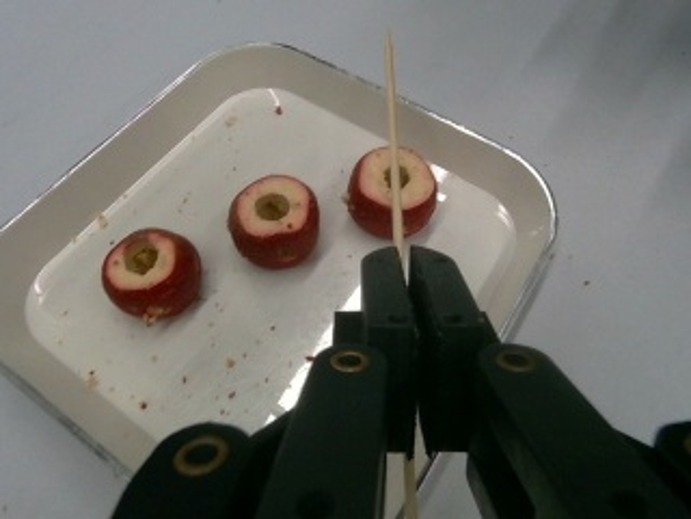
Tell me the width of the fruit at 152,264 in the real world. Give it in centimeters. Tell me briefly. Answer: roughly 2.8 centimetres
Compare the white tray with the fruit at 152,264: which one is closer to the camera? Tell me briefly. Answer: The fruit is nearer.
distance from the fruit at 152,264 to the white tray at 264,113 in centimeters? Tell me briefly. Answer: Straight line: 8.3 centimetres.
